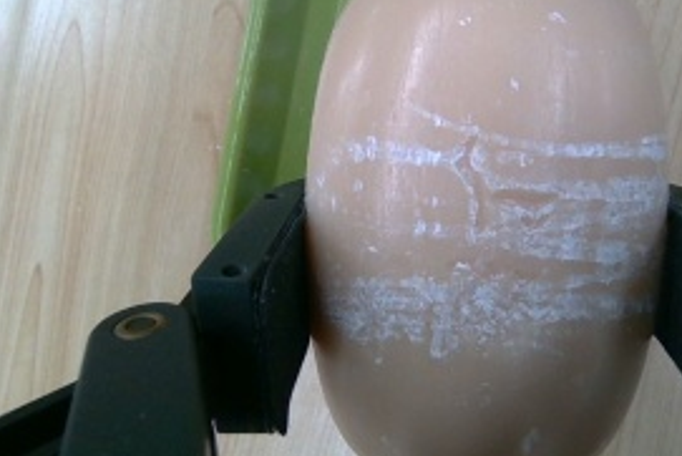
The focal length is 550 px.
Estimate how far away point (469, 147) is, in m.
0.069
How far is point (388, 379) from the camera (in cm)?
7.6
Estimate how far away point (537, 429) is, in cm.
7.6
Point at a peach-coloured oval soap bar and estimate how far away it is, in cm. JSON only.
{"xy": [489, 222], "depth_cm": 7.0}
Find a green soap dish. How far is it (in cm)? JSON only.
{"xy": [268, 71], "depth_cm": 16.4}
